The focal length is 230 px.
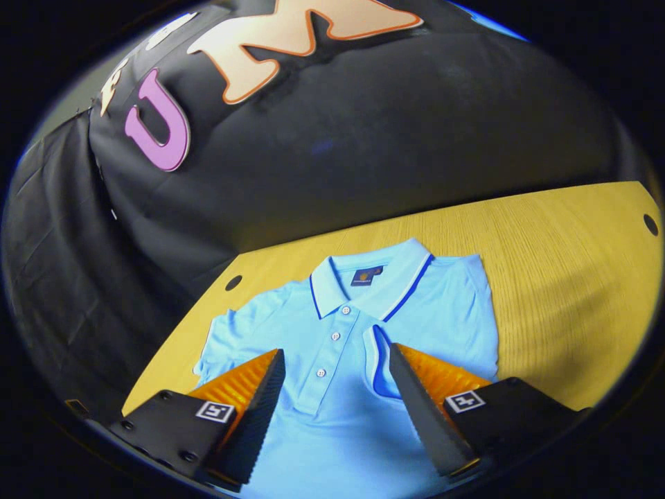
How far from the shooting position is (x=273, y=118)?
28.4cm

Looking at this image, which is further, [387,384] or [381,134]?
[381,134]

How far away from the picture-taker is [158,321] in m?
0.59

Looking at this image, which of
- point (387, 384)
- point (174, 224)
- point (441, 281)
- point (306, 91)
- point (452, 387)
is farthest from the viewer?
point (174, 224)

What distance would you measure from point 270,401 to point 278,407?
0.12 m

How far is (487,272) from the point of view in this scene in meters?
0.18

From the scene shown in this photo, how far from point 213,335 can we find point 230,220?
0.29 m

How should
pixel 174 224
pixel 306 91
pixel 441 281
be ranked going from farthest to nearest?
1. pixel 174 224
2. pixel 306 91
3. pixel 441 281

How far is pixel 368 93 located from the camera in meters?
0.23

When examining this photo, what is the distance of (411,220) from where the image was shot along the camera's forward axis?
0.33 m

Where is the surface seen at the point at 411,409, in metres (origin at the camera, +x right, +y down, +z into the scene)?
(0.040, 0.090, 0.078)

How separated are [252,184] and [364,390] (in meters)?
0.41

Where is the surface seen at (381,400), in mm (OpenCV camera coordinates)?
(39, 136, 134)

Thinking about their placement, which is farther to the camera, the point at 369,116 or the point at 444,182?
the point at 444,182

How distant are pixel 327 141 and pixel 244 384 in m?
0.34

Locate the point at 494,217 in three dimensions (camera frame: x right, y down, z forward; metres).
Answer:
(0.216, -0.051, 0.235)

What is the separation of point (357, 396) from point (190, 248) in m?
0.65

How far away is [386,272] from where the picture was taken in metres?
0.25

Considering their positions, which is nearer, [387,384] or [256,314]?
[387,384]

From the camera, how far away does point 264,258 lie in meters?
0.48

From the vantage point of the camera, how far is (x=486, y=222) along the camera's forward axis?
238mm

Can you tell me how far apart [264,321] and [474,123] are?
1.423 ft

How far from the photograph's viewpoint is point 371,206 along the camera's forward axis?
357 mm
